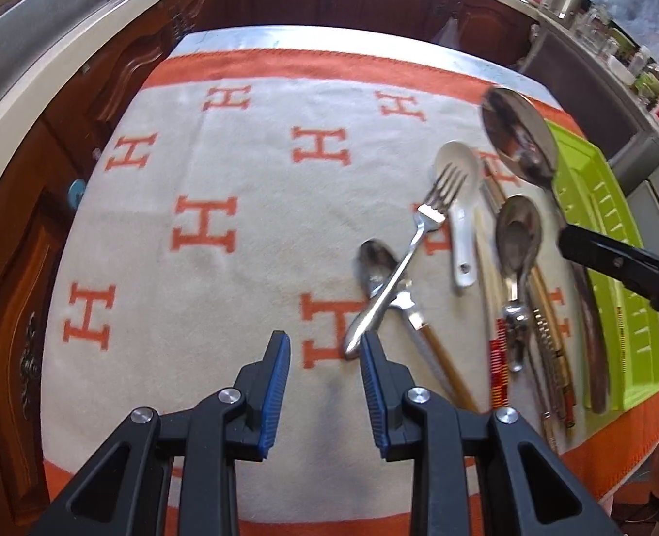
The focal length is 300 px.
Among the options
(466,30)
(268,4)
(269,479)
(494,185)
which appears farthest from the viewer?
(466,30)

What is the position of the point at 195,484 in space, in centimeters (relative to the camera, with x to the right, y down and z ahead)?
(-2.8, 4.7, 4.7)

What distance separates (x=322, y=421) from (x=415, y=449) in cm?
9.4

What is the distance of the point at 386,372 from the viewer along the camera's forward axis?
0.093 meters

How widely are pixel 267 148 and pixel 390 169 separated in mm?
101

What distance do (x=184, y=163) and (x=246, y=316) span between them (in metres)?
0.138

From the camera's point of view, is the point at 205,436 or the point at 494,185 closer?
the point at 205,436

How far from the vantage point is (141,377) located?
14.6 cm

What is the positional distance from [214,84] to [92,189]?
0.548ft

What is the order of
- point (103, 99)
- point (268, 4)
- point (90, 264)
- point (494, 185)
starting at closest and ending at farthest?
point (90, 264) < point (494, 185) < point (103, 99) < point (268, 4)

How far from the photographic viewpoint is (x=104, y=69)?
0.801ft

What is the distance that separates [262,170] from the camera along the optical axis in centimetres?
21.4

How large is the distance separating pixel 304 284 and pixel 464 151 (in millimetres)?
164

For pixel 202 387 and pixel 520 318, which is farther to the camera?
pixel 520 318

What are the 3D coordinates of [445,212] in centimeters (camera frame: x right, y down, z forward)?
(8.9, -4.2, 21.4)

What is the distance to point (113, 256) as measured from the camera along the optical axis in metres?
0.173

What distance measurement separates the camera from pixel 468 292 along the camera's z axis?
19.2 centimetres

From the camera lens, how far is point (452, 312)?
18.5 centimetres

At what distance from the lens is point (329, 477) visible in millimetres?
137

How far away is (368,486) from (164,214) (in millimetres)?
224

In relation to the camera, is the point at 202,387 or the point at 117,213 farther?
the point at 117,213

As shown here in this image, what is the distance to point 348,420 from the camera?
15.2 centimetres

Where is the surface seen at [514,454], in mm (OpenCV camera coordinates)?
(44, 45, 50)
